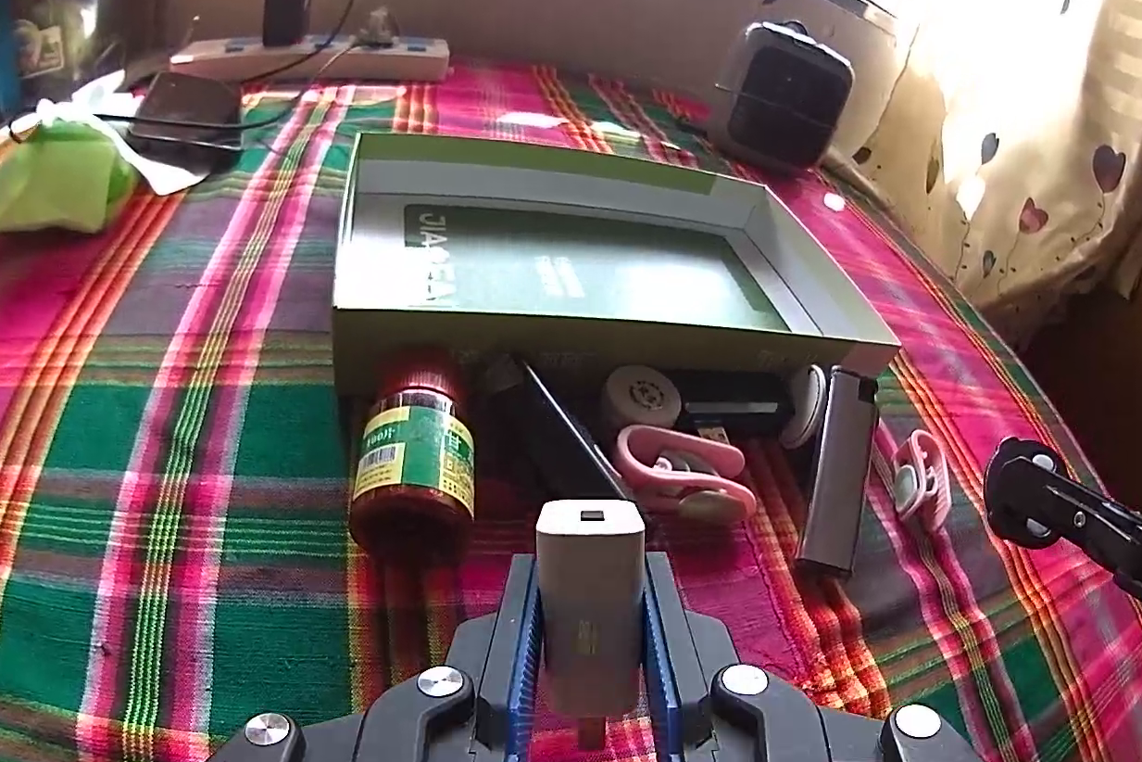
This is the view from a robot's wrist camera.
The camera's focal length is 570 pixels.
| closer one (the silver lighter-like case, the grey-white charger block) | grey-white charger block |
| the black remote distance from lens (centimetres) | 16 |
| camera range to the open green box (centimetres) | 19 |
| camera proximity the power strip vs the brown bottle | brown bottle |
